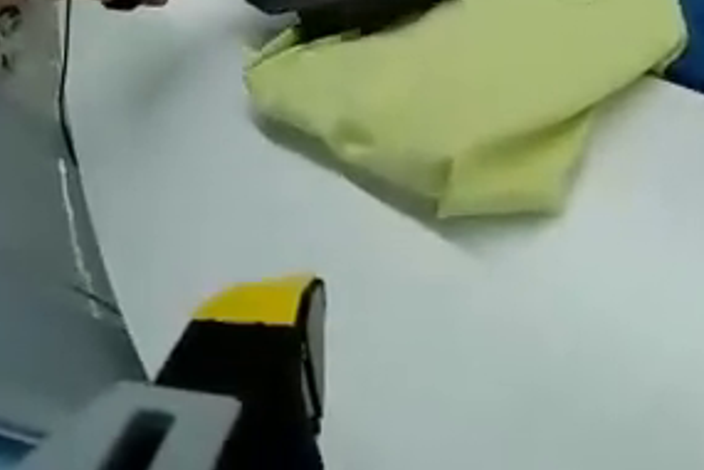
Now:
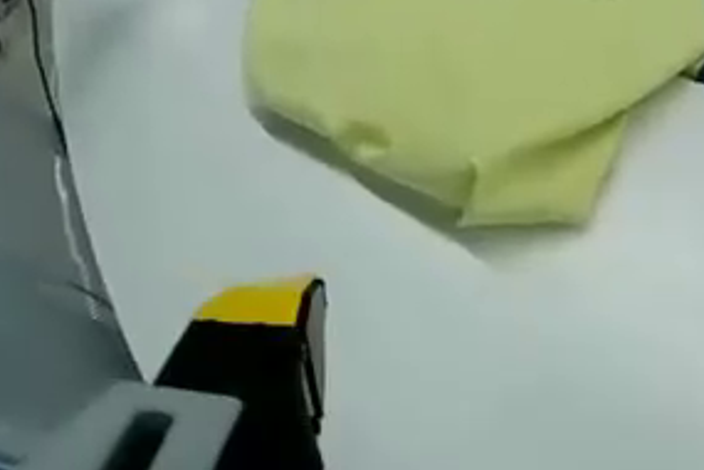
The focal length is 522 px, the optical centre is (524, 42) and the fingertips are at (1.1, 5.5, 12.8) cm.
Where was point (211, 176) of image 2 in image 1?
[211, 177]
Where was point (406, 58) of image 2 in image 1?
[391, 64]
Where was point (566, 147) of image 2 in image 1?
[537, 141]
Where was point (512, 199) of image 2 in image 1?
[487, 190]
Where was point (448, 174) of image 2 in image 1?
[426, 168]
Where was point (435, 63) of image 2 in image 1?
[419, 68]
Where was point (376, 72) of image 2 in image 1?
[363, 78]
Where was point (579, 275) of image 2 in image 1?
[554, 264]
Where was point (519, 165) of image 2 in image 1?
[493, 158]
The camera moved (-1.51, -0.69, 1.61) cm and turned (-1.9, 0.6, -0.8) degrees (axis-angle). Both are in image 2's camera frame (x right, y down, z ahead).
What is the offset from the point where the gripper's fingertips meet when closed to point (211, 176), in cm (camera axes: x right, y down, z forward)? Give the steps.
In image 1: (211, 177)
Lens distortion: noticeable, but triangulation still works here
Corrected for the turn = (211, 177) rotated by (1.9, -0.6, 0.8) degrees = (204, 155)
Parallax in y = 155 - 176 = -21 px
Pixels from centre = 155 - 42 = 113 px
Depth = (focal length * move down - pixels from centre * move ahead) / parallax = (522 * (-0.69) - 113 * 1.61) / (-21) = (-360.18 - 181.93) / (-21) = -542.11 / (-21) = 25.8 cm
Right of the camera ≈ -18.3 cm
Down from the camera ≈ 7.9 cm
From the fingertips = (right, down, depth) - fingertips = (-18.3, 7.9, 25.8) - (1.1, 5.5, 12.8) = (-19.4, 2.4, 13.0) cm
Is that point where the fingertips would close? no
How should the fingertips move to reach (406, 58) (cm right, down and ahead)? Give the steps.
In image 1: (391, 64)
Lens distortion: small
Corrected for the turn = (391, 64) rotated by (1.9, -0.6, 0.8) degrees = (385, 45)
Parallax in x = 385 - 406 = -21 px
Pixels from centre = 385 - 524 = -139 px
Depth = (focal length * move right - pixels from centre * move ahead) / parallax = (522 * (-1.51) - (-139) * 1.61) / (-21) = (-788.22 - (-223.79)) / (-21) = -564.43 / (-21) = 26.9 cm
Right of the camera = (x - centre x) * depth / focal length = (406 - 524) * 26.9 / 522 = -6.1 cm
Down from the camera = (y - centre y) * depth / focal length = (58 - 42) * 26.9 / 522 = 0.8 cm
From the fingertips = (right, down, depth) - fingertips = (-6.1, 0.8, 26.9) - (1.1, 5.5, 12.8) = (-7.2, -4.7, 14.1) cm
Is that point where the fingertips would close? no
